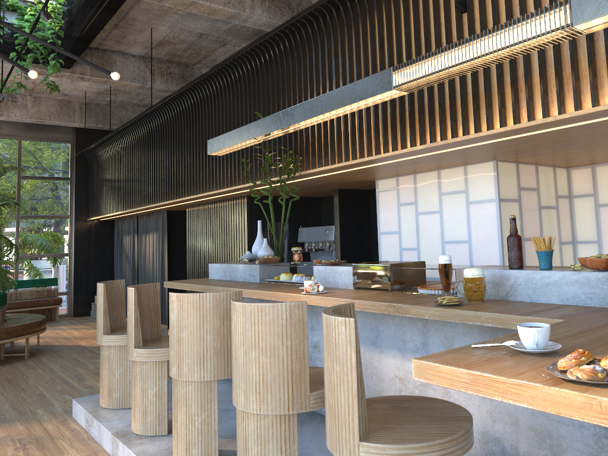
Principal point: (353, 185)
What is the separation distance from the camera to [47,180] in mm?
11177

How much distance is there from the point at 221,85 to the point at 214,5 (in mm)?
1119

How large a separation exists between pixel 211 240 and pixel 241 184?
2.11 meters

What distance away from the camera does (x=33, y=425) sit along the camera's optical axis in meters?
4.24

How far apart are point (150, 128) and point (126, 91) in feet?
7.66

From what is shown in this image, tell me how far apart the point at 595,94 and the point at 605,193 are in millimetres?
2520

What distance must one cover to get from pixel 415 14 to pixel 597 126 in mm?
1589

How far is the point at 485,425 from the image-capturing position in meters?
2.71

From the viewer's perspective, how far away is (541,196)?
5057mm

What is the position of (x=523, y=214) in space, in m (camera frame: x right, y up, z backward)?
(1.56, -0.26, -4.84)

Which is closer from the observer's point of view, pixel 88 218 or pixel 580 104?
pixel 580 104

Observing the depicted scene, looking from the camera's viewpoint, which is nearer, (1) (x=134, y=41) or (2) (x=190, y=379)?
(2) (x=190, y=379)

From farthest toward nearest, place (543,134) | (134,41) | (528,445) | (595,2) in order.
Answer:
(134,41) → (543,134) → (528,445) → (595,2)

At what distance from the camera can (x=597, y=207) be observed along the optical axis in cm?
519

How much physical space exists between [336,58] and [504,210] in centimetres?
204

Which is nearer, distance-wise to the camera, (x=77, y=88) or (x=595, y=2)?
(x=595, y=2)

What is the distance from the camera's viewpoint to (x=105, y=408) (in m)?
4.14

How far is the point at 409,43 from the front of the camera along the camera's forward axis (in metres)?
4.11

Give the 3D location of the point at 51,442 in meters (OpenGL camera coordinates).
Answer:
(-2.20, -1.87, -3.84)

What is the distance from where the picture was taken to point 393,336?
128 inches

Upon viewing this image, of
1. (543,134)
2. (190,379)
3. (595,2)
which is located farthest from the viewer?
(543,134)

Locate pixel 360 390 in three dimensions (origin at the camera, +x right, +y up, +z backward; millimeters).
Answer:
(21, -691, -1781)

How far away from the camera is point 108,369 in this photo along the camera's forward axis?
13.6 feet
